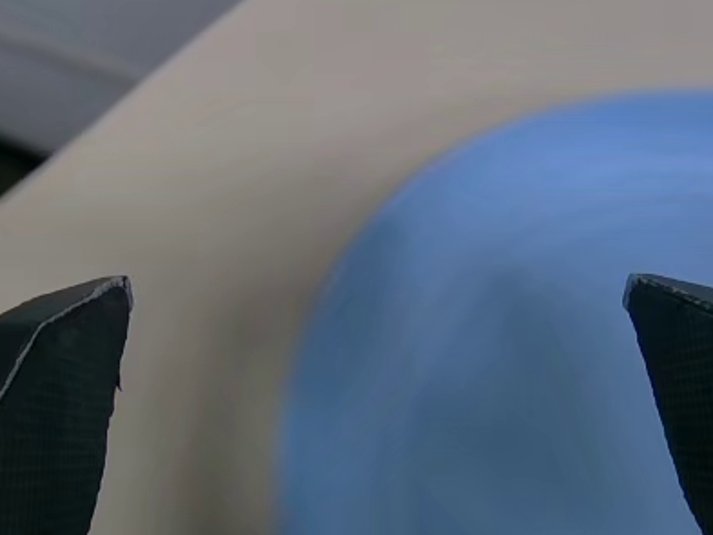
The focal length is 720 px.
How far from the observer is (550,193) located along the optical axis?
0.621 feet

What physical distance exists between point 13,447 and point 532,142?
0.511 feet

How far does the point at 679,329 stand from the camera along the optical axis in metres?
0.093

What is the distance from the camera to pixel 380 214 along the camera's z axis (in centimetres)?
17.2

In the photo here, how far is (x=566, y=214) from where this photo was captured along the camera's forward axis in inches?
7.38

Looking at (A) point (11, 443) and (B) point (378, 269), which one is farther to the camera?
(B) point (378, 269)

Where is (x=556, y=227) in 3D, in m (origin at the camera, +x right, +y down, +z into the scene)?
(0.050, -0.010, 0.185)

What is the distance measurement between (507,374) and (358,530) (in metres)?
0.047

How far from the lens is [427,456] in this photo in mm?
143

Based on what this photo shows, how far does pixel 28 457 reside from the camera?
68mm

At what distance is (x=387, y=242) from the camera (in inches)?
6.68

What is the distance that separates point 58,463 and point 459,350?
0.101 metres

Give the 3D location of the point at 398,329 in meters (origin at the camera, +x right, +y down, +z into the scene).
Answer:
(0.009, 0.014, 0.161)

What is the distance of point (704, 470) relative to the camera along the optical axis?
0.087 m

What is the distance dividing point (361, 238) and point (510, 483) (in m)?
0.062

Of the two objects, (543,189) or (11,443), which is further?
(543,189)

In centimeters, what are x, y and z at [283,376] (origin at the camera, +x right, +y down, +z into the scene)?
(-1.6, 2.4, 16.2)

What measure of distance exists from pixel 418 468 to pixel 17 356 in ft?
0.295

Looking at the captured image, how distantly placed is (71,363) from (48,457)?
12mm

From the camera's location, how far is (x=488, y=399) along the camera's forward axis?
0.499 ft
